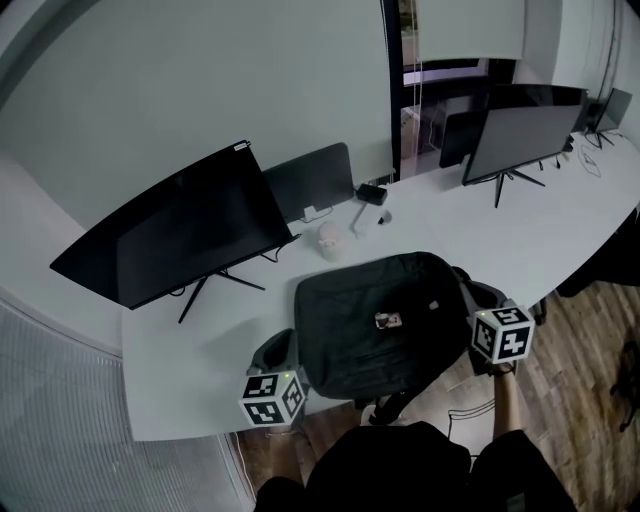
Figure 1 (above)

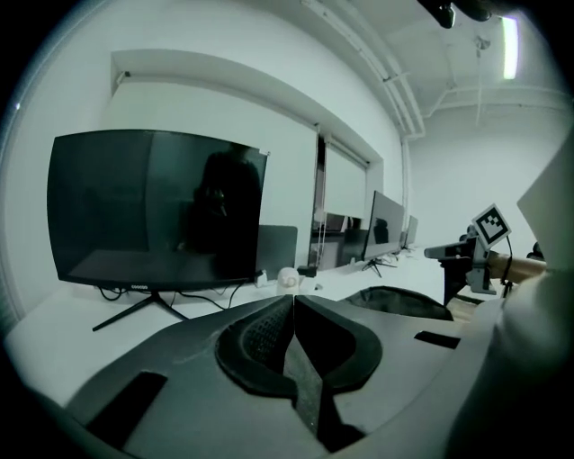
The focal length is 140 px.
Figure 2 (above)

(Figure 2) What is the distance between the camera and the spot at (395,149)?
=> Looking through the camera, the spot at (395,149) is about 1.484 m away.
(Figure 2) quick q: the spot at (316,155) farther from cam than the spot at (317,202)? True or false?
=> false
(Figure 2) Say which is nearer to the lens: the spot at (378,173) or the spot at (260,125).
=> Looking at the spot at (378,173) and the spot at (260,125), what sits nearer the lens is the spot at (260,125).
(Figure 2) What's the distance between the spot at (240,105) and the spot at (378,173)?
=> Taking depth into account, the spot at (240,105) and the spot at (378,173) are 1.404 m apart.
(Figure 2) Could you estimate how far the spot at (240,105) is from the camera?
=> Looking through the camera, the spot at (240,105) is about 0.554 m away.
